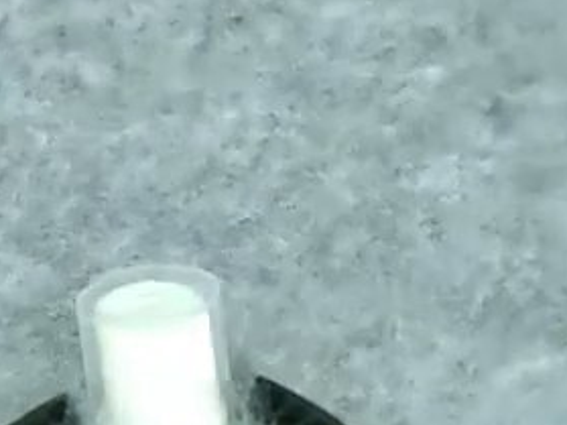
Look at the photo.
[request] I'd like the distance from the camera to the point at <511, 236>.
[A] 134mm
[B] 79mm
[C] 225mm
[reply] [A]
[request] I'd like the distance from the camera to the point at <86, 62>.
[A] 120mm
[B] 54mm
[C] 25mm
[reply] [A]
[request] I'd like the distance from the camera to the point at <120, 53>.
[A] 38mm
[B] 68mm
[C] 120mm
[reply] [C]
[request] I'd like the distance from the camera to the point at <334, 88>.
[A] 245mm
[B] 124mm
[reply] [B]
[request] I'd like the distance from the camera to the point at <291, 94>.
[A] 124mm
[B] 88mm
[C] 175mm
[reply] [A]
